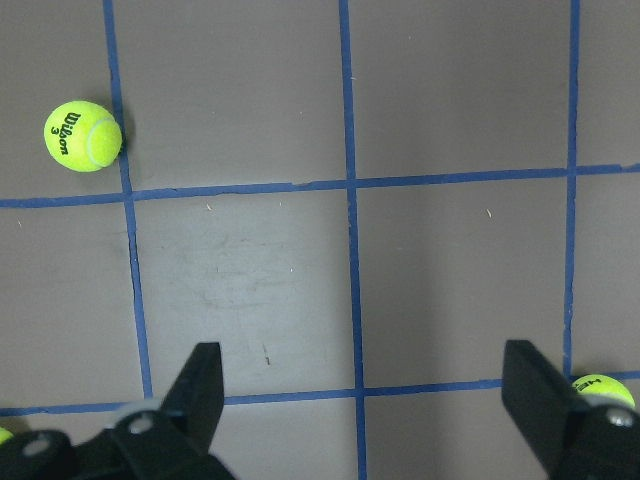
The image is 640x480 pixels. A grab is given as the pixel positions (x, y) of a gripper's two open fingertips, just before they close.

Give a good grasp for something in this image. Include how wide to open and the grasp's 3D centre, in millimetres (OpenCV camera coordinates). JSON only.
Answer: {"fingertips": [[75, 180], [97, 94]], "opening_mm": 89, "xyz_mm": [-238, -102, 462]}

